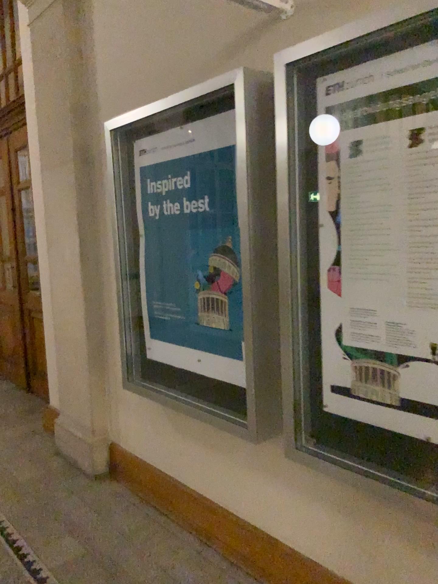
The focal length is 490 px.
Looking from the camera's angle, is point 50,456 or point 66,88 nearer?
point 66,88

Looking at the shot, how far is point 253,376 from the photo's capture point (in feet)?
6.63

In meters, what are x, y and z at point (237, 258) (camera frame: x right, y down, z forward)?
(0.08, -0.12, 2.09)

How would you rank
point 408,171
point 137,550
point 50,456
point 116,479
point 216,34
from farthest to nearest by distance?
point 50,456 → point 116,479 → point 137,550 → point 216,34 → point 408,171

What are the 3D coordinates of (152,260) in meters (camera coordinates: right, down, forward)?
(-0.34, -0.13, 2.57)

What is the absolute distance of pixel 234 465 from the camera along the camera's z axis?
2359 mm

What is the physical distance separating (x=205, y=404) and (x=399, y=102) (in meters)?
1.51

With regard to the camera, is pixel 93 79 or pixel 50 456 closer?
pixel 93 79

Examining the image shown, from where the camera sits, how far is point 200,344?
2.36 m

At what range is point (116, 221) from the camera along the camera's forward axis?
108 inches

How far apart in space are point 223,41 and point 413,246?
1.27 m

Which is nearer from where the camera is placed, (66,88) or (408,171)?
(408,171)

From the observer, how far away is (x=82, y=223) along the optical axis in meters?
3.26

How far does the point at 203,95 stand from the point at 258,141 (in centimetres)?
30

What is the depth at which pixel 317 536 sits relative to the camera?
199cm

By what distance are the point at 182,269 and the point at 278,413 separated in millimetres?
857

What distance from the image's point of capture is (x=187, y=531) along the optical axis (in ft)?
8.54

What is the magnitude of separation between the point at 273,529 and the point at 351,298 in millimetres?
1181

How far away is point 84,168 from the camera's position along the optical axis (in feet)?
10.5

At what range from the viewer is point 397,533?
5.61 ft

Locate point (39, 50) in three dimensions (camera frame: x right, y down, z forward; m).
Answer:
(-1.20, -1.58, 3.27)

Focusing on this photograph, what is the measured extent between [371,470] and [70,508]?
1.97 metres

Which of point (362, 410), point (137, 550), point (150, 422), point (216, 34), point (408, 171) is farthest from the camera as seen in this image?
point (150, 422)
